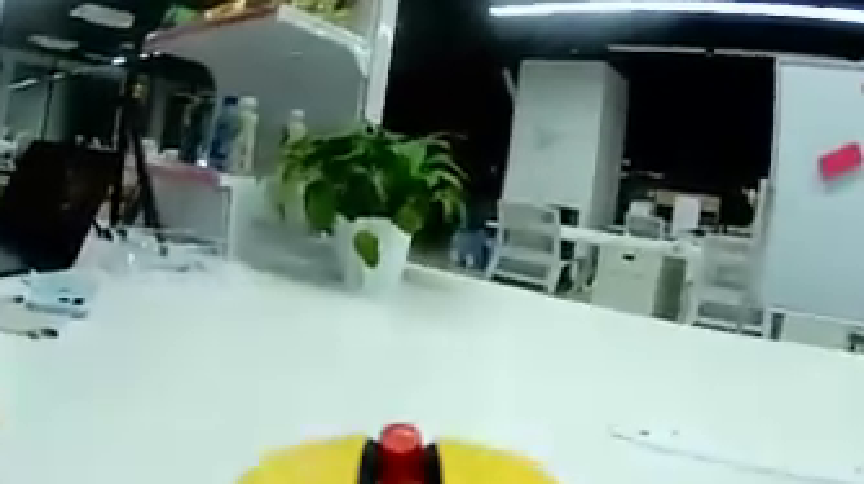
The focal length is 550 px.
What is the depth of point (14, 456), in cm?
25.0
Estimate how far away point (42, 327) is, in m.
0.468
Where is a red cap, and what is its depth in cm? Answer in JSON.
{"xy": [397, 446], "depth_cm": 10.2}
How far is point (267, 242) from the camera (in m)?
1.121
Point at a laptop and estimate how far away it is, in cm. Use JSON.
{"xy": [58, 187], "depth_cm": 81.2}
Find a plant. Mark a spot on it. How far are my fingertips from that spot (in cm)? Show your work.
Where the fingertips would meet: at (451, 398), depth ≈ 12.8 cm
Plant: at (363, 174), depth ≈ 93.7 cm
Forward = object depth - fingertip depth = 93.7 - 12.8 = 80.9 cm
Right of the fingertips ≈ -8.4 cm
Down from the fingertips ≈ -5.9 cm
Straight-line distance = √(forward² + right² + down²) = √(80.9² + (-8.4)² + (-5.9)²) = 81.5 cm
